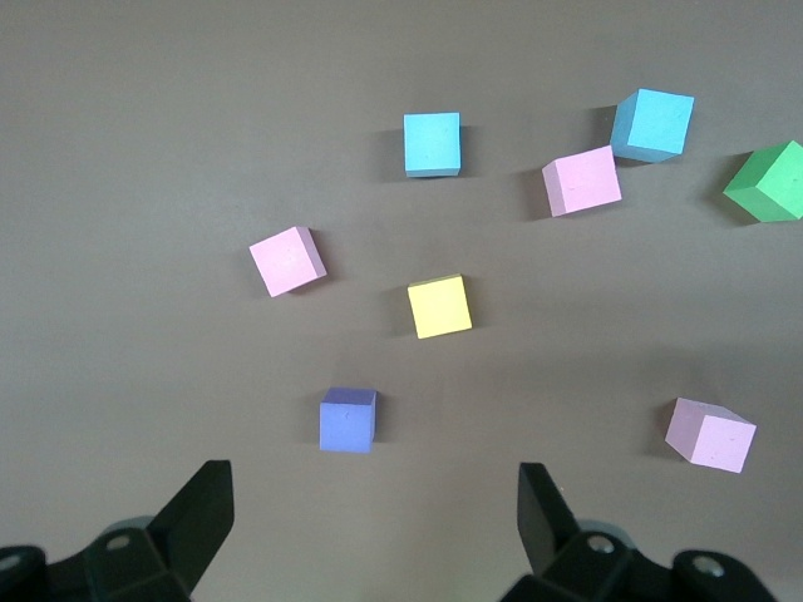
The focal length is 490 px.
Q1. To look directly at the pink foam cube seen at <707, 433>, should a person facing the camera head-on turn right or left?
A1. left

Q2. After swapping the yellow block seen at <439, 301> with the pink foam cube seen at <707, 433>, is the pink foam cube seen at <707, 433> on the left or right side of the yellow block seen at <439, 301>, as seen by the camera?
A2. left

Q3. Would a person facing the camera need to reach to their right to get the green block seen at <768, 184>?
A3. no

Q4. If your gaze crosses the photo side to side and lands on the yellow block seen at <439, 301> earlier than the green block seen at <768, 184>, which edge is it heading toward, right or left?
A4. right

